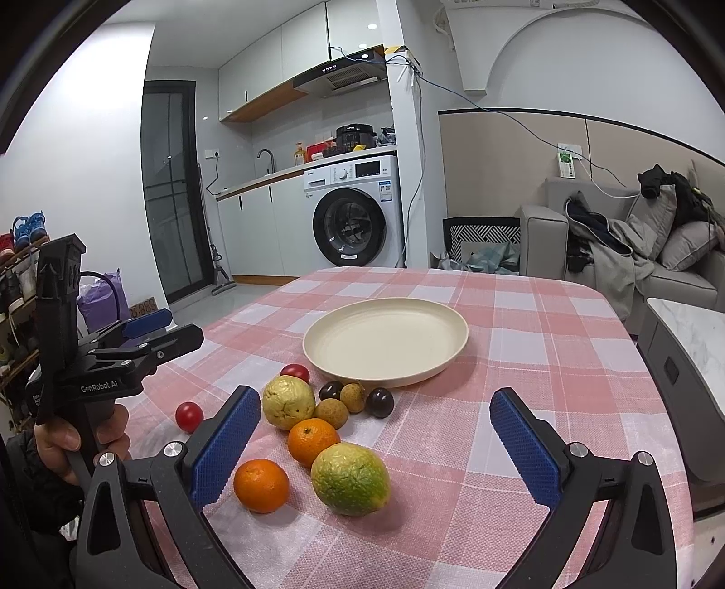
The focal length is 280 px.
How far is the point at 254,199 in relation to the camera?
193.1 cm

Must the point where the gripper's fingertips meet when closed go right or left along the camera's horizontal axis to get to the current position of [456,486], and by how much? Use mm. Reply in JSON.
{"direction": "right", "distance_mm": 55}

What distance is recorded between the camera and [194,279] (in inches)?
84.47

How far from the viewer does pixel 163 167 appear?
5.199ft

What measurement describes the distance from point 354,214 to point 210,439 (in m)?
1.783

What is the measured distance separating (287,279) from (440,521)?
2130 mm

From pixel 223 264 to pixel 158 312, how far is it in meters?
2.515

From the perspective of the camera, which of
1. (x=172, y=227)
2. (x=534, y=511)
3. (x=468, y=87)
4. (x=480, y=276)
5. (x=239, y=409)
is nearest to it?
(x=239, y=409)

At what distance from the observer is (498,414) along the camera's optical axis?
0.099m

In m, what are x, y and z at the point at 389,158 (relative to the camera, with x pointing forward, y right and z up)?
(1.299, 0.072, 0.820)

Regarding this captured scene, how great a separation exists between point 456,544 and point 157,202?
8.721ft

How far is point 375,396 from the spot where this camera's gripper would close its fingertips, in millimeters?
111

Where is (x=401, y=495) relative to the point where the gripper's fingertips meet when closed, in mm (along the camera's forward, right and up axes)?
(32, 16, -89)

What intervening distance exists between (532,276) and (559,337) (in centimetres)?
87.7

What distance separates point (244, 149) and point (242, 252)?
3.717 ft

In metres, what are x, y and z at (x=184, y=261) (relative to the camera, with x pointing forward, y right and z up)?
(2.032, -1.720, 0.475)

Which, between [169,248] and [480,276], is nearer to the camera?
[480,276]

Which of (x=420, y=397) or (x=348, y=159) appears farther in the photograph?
(x=348, y=159)

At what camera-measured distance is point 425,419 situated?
0.745ft

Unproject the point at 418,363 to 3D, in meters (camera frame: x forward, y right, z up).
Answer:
(0.302, 0.047, -0.055)

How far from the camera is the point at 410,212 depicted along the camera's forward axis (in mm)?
1416

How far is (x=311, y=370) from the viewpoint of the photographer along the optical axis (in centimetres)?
31.4

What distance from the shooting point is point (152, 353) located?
0.136m

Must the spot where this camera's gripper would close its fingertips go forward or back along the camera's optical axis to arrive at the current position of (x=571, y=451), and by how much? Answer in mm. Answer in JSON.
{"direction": "back", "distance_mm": 69}

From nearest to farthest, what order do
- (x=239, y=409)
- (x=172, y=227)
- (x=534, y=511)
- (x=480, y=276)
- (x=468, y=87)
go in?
(x=239, y=409), (x=534, y=511), (x=480, y=276), (x=468, y=87), (x=172, y=227)

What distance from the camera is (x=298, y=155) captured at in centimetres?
201.1

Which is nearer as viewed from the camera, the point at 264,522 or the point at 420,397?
the point at 264,522
